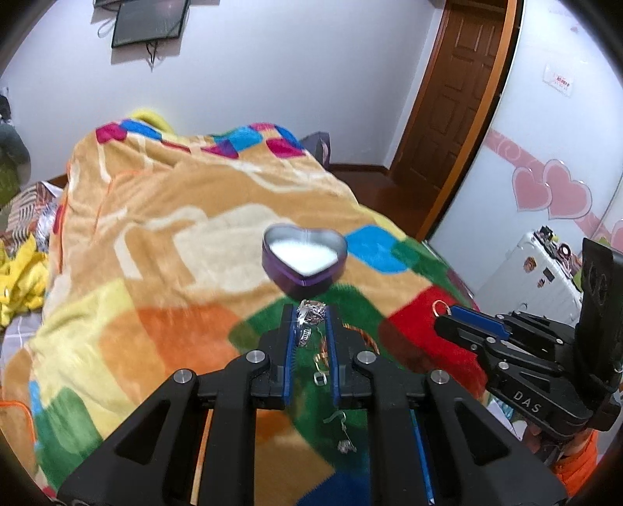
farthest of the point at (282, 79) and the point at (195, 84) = point at (282, 79)
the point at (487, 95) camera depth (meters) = 0.703
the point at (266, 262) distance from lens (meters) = 0.264
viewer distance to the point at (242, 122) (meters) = 1.324
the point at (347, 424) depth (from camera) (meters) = 0.151
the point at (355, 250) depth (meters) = 0.329
